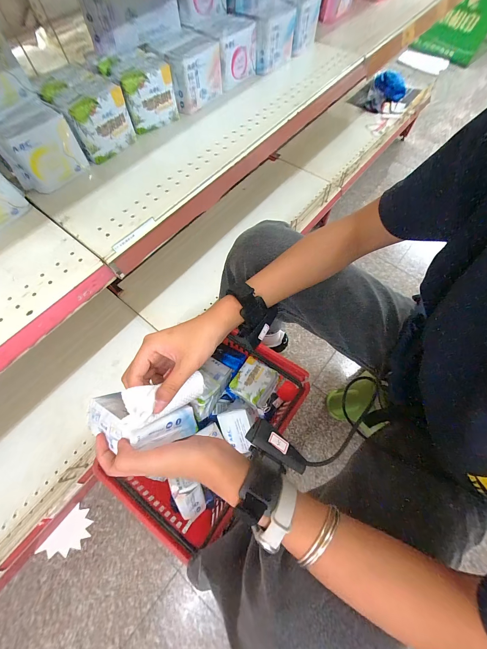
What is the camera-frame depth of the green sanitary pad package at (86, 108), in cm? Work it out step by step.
Edge pixels: (62, 67), (124, 148)
Actual size parallel to the image plane ≈ 17.9 cm
Apparent size = √((124 - 62)² + (148 - 67)²) = 102 px
Focal length ≈ 250 px
Depth = focal length · actual size / apparent size = 250 · 17.9 / 102 = 43.9 cm
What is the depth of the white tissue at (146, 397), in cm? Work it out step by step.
Edge pixels: (125, 407), (204, 388)
Actual size parallel to the image plane ≈ 9.2 cm
Apparent size = √((204 - 125)² + (407 - 388)²) = 81 px
Depth = focal length · actual size / apparent size = 250 · 9.2 / 81 = 28.4 cm
